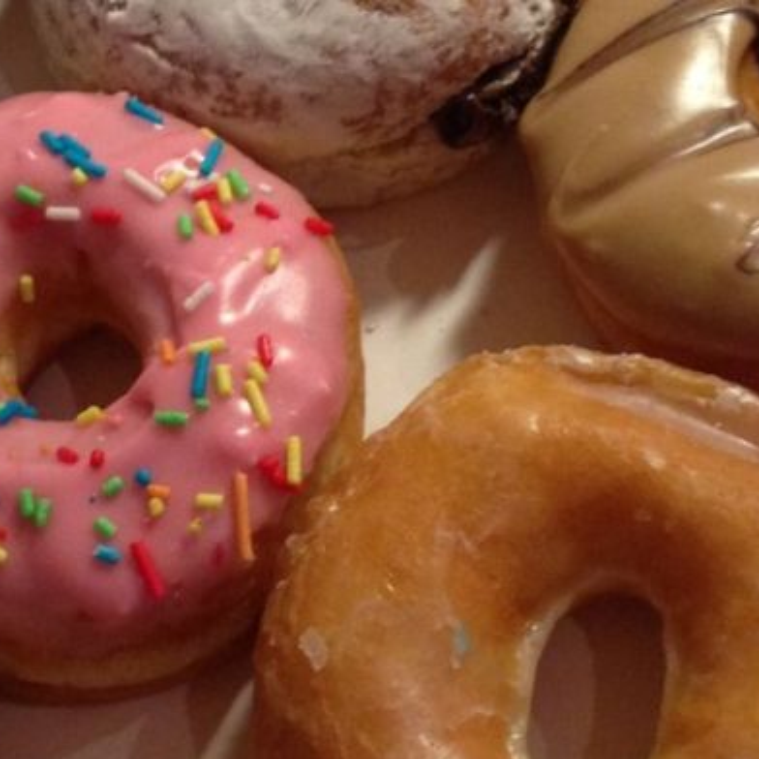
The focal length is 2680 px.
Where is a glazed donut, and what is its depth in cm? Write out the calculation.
Location: (99, 481)
Edges: (28, 688), (122, 99)
Size in pixels = sqrt((122 - 28)**2 + (688 - 99)**2) = 596 px
Physical size ~ 8.9 cm
Depth = focal length * physical size / size in pixels = 2680 * 8.9 / 596 = 40.0 cm
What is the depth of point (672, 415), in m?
0.383
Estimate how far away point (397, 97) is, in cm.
41.8
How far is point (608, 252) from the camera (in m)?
0.399
